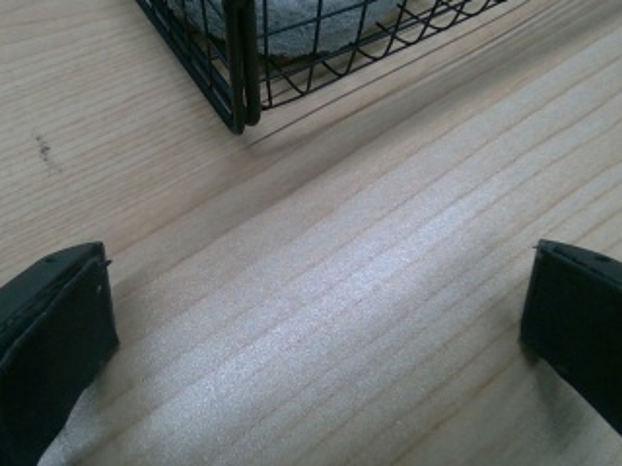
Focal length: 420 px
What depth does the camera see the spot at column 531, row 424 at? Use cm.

9.4

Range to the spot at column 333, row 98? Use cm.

13.3

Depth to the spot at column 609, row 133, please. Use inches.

5.2

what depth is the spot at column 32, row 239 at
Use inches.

4.1

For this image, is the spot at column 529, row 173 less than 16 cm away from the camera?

Yes

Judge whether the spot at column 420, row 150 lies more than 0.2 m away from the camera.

No

